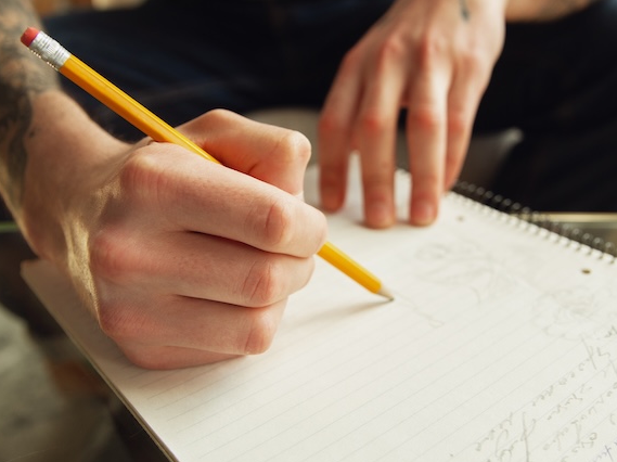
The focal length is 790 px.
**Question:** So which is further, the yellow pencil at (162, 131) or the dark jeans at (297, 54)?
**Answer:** The dark jeans.

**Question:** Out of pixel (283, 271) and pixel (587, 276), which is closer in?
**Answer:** Pixel (283, 271).

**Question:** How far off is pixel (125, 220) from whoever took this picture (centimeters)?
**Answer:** About 26.6 centimeters.

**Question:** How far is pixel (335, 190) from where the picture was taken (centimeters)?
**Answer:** About 40.0 centimeters.

